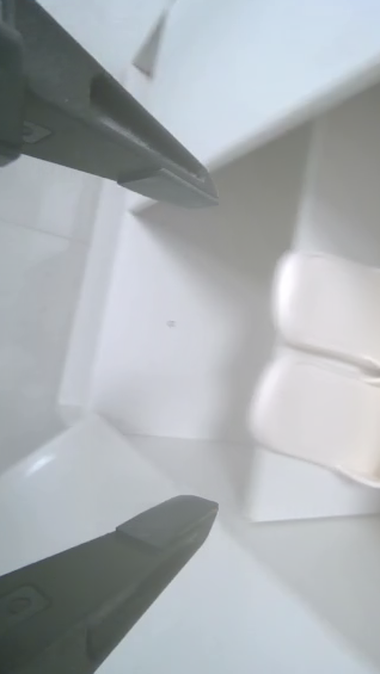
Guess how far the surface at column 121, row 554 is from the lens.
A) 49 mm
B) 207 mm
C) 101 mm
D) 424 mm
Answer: C)
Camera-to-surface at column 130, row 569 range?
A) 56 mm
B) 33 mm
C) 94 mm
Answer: C)
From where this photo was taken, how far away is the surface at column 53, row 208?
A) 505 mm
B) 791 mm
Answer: A)
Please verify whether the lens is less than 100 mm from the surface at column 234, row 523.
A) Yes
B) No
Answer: B)
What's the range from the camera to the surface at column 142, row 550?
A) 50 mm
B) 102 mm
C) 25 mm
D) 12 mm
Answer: B)
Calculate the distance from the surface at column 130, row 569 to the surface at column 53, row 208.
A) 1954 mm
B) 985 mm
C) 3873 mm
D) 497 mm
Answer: D)
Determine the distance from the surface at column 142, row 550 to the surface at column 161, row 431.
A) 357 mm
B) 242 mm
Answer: A)
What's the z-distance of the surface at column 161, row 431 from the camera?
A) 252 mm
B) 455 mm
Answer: B)
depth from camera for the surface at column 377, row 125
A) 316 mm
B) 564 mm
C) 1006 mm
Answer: A)
